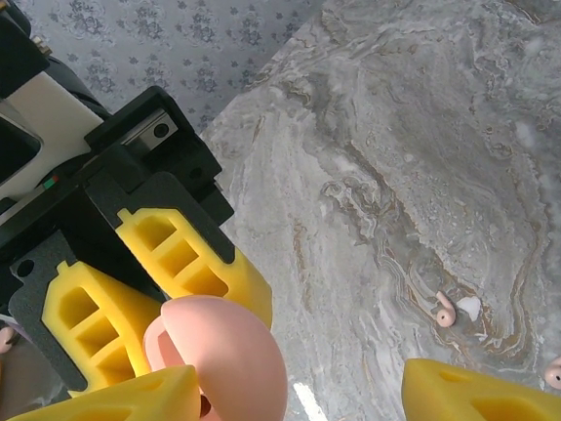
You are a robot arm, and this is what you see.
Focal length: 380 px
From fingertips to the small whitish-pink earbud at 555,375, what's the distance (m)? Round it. 0.27 m.
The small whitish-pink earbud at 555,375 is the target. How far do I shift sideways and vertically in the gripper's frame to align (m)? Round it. Right by 0.19 m, then down by 0.14 m.
